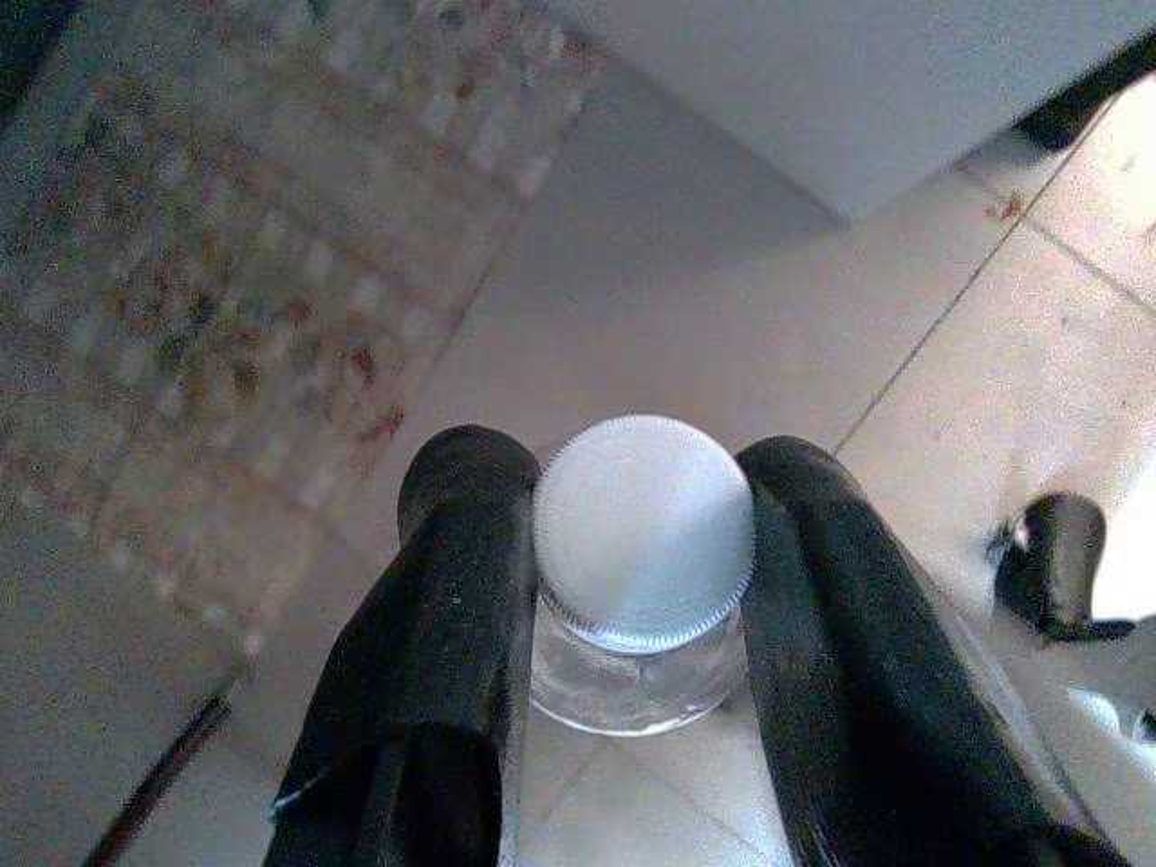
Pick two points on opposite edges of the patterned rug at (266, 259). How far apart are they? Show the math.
True span ~ 42.0 cm
Endpoints: (62, 142), (436, 357)
Span in pixels = sqrt((436 - 62)**2 + (357 - 142)**2) = 431 px
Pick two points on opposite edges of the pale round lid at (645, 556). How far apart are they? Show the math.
True span ~ 2.8 cm
Endpoints: (638, 415), (650, 650)
Span in pixels = sqrt((650 - 638)**2 + (650 - 415)**2) = 235 px
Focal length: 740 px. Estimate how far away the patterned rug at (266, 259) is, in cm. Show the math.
Depth = focal length * true span / span in pixels = 740 * 42.0 / 431 = 72.1 cm
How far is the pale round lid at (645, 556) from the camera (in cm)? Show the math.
Depth = focal length * true span / span in pixels = 740 * 2.8 / 235 = 8.8 cm
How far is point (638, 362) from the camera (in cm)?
67.4
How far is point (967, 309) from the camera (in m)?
0.647
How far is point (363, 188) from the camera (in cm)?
68.5
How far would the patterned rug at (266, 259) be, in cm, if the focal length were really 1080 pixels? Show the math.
Depth = focal length * true span / span in pixels = 1080 * 42.0 / 431 = 105.2 cm
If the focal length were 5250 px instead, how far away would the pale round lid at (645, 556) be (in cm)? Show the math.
Depth = focal length * true span / span in pixels = 5250 * 2.8 / 235 = 62.6 cm
